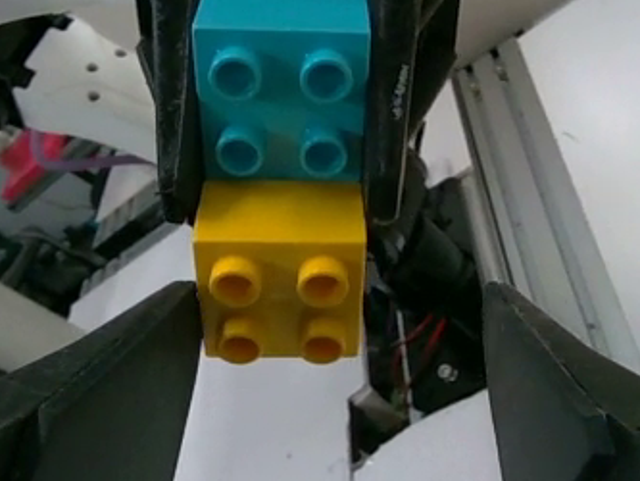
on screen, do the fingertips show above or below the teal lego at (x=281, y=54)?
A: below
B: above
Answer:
A
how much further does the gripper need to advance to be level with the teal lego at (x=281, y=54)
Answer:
2.5 cm.
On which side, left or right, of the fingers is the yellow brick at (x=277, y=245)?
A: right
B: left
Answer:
B
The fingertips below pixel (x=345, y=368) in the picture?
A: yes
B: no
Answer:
B
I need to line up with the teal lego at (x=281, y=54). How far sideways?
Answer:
1.0 cm left.
